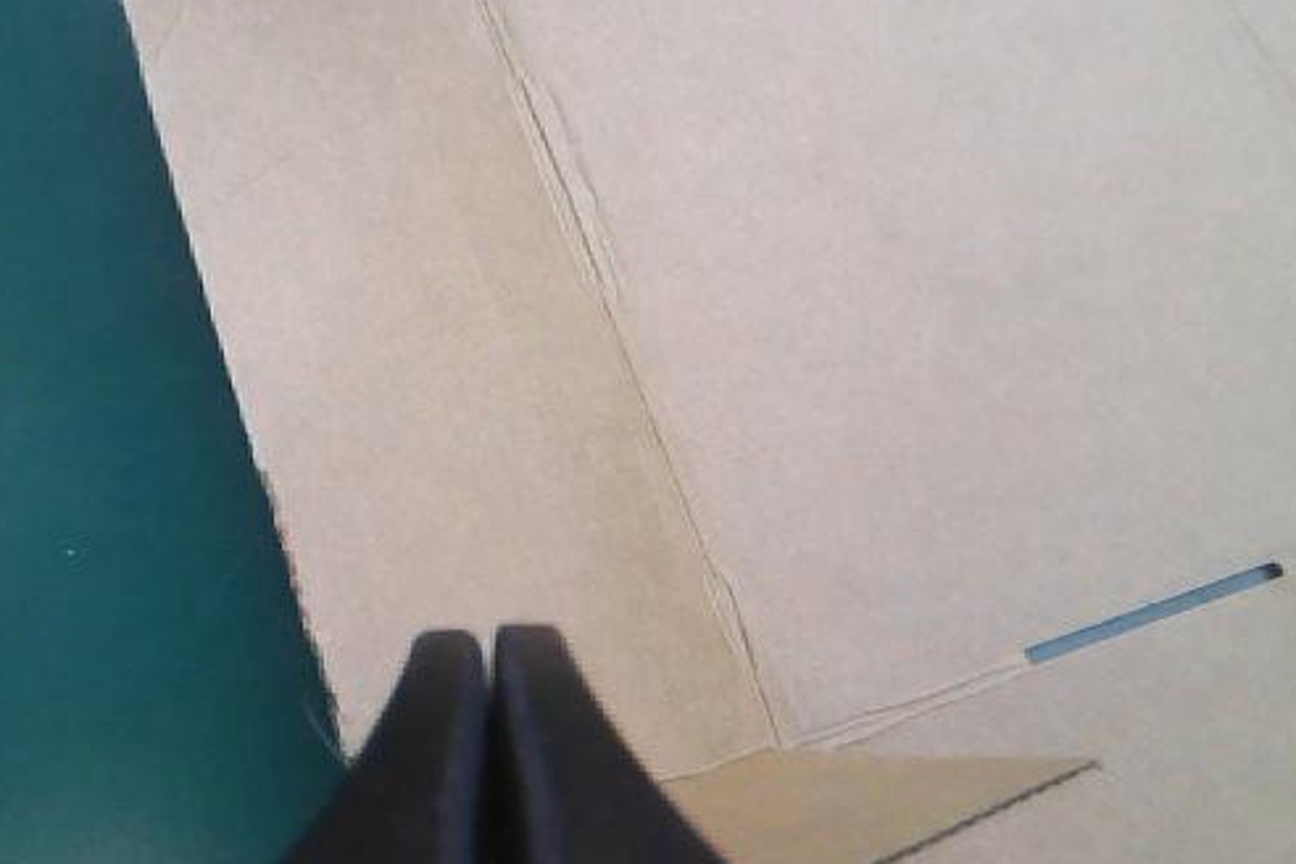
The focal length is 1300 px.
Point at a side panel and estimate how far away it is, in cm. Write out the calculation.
Pixel: (438, 343)
Edge pixels: (221, 344), (566, 238)
Size in pixels = √((566 − 221)² + (344 − 238)²) = 361 px
Physical size ≈ 9.1 cm
Depth = focal length × physical size ÷ size in pixels = 1300 × 9.1 ÷ 361 = 32.8 cm
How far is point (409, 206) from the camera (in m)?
0.335
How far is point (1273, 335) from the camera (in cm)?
30.7
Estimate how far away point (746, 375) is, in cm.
31.6
